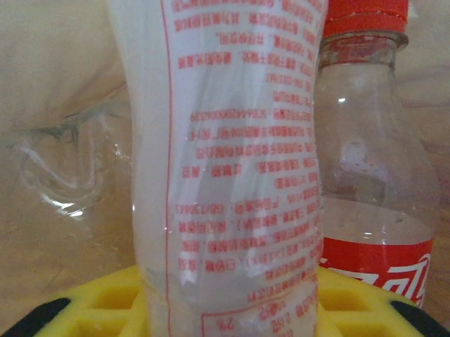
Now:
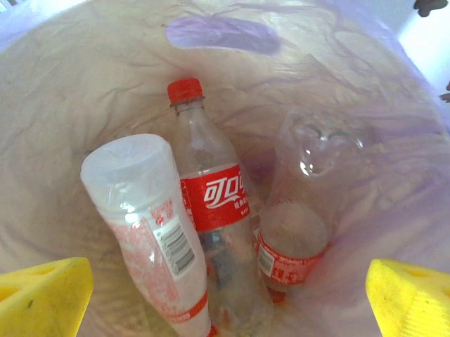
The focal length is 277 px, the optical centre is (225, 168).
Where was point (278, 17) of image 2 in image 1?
out of view
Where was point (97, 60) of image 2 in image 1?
out of view
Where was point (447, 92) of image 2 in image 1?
out of view
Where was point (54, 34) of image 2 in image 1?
out of view
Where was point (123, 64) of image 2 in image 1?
out of view
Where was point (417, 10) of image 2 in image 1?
out of view
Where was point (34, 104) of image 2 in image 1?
out of view
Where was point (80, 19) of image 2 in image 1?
out of view
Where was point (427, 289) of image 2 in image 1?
on the gripper
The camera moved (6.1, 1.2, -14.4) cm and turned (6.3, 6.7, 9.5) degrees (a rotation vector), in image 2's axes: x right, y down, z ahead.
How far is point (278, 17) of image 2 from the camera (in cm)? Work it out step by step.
Match in image 1: out of view, so can't triangulate
Depth ~ 18.1 cm
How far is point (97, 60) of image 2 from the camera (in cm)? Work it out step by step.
Match in image 1: out of view, so can't triangulate
Depth ~ 19.5 cm
